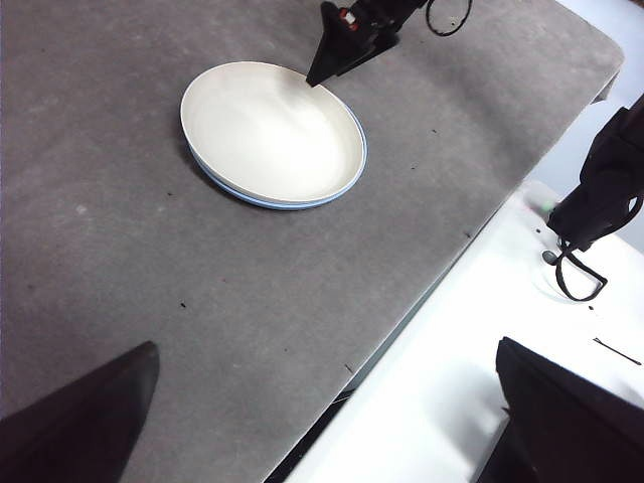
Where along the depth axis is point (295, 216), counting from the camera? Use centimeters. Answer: 48.6cm.
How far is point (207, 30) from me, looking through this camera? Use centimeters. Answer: 60.4cm.
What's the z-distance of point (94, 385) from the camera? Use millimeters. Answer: 96mm.
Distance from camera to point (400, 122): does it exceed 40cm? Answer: Yes.
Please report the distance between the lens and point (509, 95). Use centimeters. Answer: 68.9cm.
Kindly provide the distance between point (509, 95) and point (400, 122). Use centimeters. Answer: 20.6cm.
